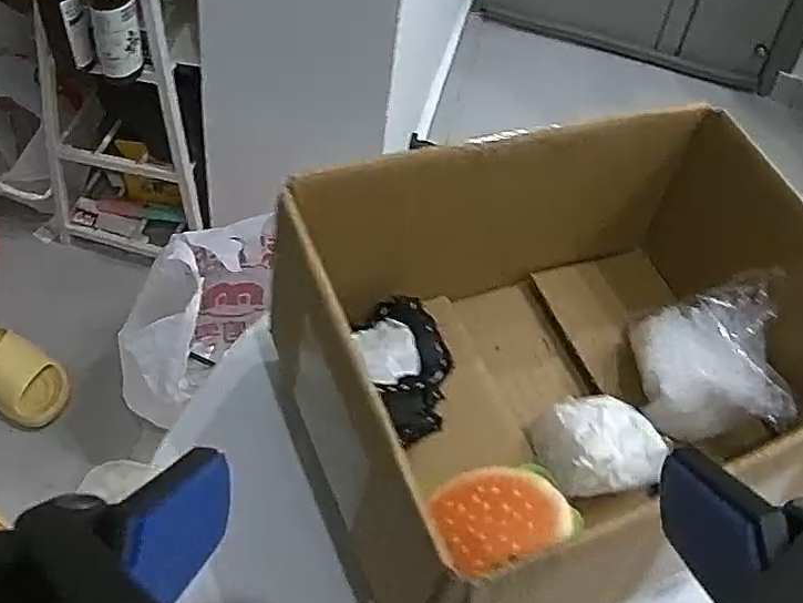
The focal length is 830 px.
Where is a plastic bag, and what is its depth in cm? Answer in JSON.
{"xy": [711, 382], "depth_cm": 32.4}
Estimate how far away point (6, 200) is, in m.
1.270
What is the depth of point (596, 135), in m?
0.337
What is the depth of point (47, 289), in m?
1.190
